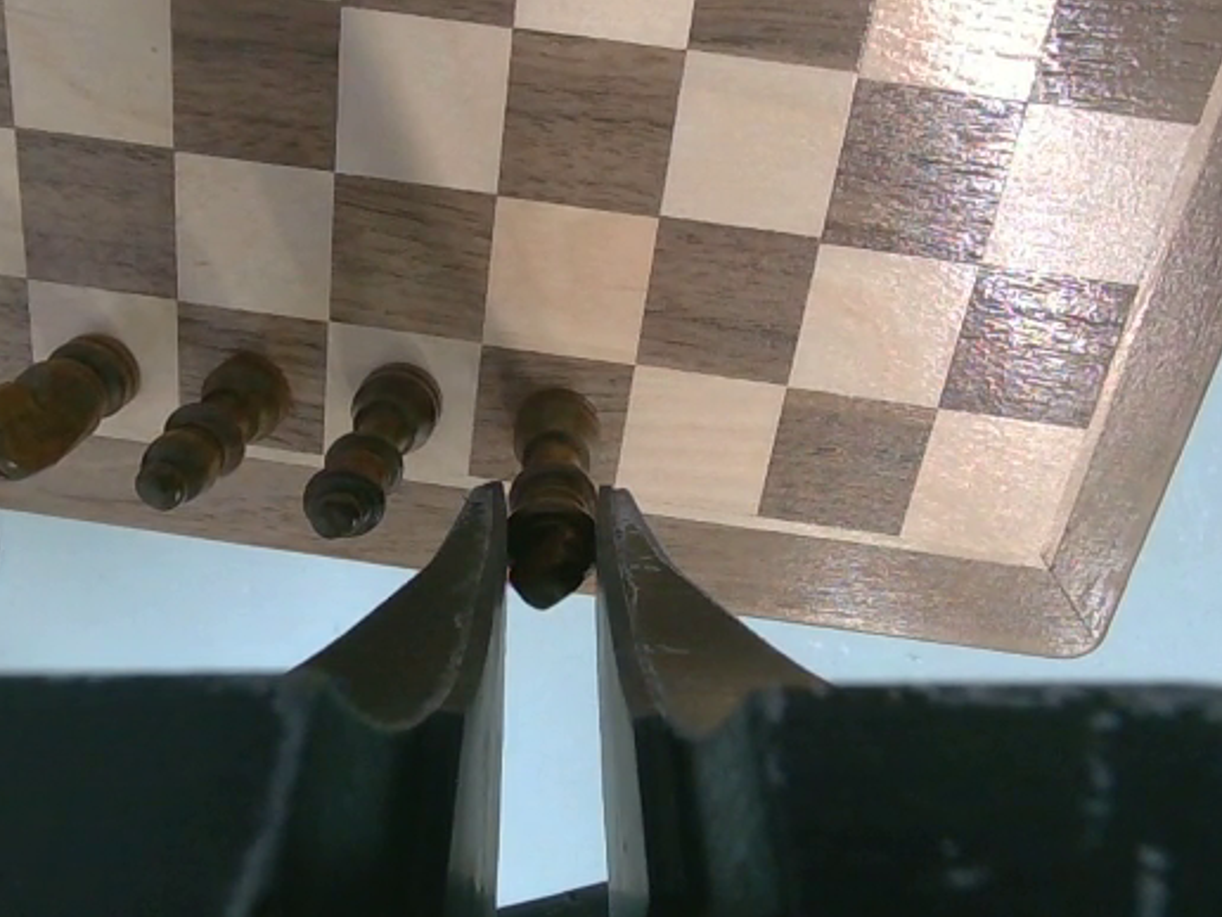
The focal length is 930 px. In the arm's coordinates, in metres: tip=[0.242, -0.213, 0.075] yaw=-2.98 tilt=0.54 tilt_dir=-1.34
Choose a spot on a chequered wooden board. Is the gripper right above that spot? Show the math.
Chequered wooden board: pixel (799, 174)
Spot straight below the gripper: (557, 469)
Error right in the picture ≈ 0.043 m
Error up in the picture ≈ 0.045 m
Picture right, in the arm's axes = (cos(yaw), sin(yaw)) = (cos(-2.98), sin(-2.98)) = (-0.987, -0.161)
Picture up, in the arm's axes = (-sin(yaw), cos(yaw)) = (0.161, -0.987)
Move = error right × picture right + error up × picture up = 0.043 × (-0.987, -0.161) + 0.045 × (0.161, -0.987) = (-0.035, -0.051) m
Target = tip + move = (0.242, -0.213) + (-0.035, -0.051) = (0.207, -0.264) m
Length of the move = √((-0.035)² + (-0.051)²) = 0.062 m
Lined up (within 0.02 m)? 0.062 ≥ 0.02, so no
